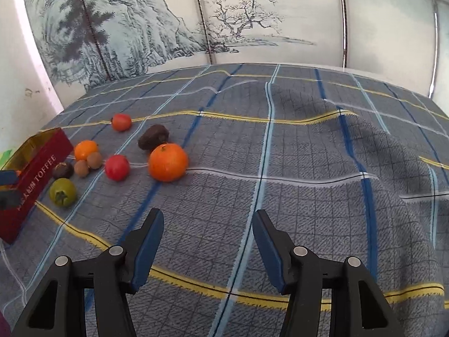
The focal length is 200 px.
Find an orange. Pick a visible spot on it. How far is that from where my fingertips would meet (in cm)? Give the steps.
Where the fingertips would meet: pixel (208, 215), depth ≈ 12.9 cm
Orange: pixel (168, 162), depth ≈ 18.6 cm
Forward = object depth - fingertip depth = 18.6 - 12.9 = 5.7 cm
Right of the fingertips ≈ -3.8 cm
Down from the fingertips ≈ -3.6 cm
Distance = √(forward² + right² + down²) = √(5.7² + (-3.8)² + (-3.6)²) = 7.7 cm
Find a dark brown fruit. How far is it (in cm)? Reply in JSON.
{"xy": [156, 136], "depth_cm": 22.8}
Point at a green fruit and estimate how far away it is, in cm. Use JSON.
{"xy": [63, 190], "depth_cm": 18.4}
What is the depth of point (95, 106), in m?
0.495
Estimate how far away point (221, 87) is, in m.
0.371
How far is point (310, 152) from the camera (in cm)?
19.3
